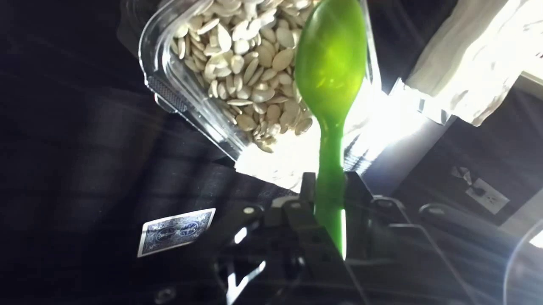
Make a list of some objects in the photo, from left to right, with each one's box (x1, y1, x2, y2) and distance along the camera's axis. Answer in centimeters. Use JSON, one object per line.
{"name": "blue playing card", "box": [137, 208, 216, 258], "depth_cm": 36.6}
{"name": "clear plastic container", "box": [138, 0, 381, 161], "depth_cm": 18.3}
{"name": "white pumpkin seed", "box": [217, 23, 232, 52], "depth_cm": 20.5}
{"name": "white pumpkin seed", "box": [234, 39, 249, 55], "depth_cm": 22.0}
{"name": "white pumpkin seed", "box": [234, 74, 243, 92], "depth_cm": 23.5}
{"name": "white pumpkin seed", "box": [235, 114, 257, 131], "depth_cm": 25.9}
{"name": "white pumpkin seed", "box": [237, 86, 252, 99], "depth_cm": 24.8}
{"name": "white pumpkin seed", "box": [243, 59, 259, 83], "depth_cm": 24.0}
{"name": "white pumpkin seed", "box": [251, 88, 275, 103], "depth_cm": 25.2}
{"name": "white pumpkin seed", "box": [252, 103, 268, 114], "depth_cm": 25.8}
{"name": "white pumpkin seed", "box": [255, 46, 273, 68], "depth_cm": 24.4}
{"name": "white pumpkin seed", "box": [266, 104, 281, 122], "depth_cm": 26.7}
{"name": "white pumpkin seed", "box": [272, 49, 294, 72], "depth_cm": 24.9}
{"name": "white pumpkin seed", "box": [275, 27, 295, 48], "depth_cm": 23.8}
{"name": "white pumpkin seed", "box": [277, 72, 292, 85], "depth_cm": 25.6}
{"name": "white pumpkin seed", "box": [295, 118, 313, 136], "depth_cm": 28.7}
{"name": "white power outlet", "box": [465, 178, 509, 214], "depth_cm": 102.7}

